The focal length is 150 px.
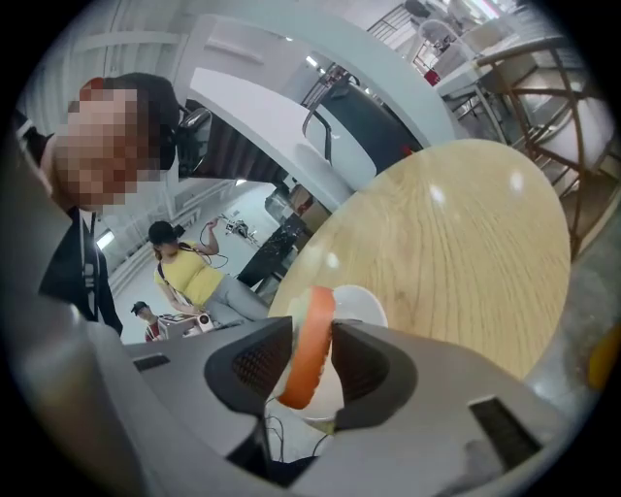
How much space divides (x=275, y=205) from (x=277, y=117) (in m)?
1.138

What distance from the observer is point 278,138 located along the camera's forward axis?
970 mm

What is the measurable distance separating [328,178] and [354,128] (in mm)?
428

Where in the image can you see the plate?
[364,305]

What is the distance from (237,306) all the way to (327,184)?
1.039 m

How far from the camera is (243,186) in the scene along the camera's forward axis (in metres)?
3.615

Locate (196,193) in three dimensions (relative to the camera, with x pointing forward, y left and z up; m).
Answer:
(2.122, 2.026, 0.960)

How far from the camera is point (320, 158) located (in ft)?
4.100

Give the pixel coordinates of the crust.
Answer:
(309, 349)

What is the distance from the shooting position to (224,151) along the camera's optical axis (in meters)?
1.633

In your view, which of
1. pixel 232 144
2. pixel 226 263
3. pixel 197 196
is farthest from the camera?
pixel 226 263

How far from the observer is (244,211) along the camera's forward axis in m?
3.356

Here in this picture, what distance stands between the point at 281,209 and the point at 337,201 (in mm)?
1223

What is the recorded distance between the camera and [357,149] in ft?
2.826

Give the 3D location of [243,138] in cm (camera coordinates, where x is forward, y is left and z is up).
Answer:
(157.7, 90.6, 144.8)

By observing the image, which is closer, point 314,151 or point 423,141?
point 423,141

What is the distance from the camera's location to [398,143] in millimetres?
752

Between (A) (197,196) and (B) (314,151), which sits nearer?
(B) (314,151)

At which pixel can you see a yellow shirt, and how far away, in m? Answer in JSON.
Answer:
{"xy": [188, 278], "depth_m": 0.733}

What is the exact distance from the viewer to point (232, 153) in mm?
1720
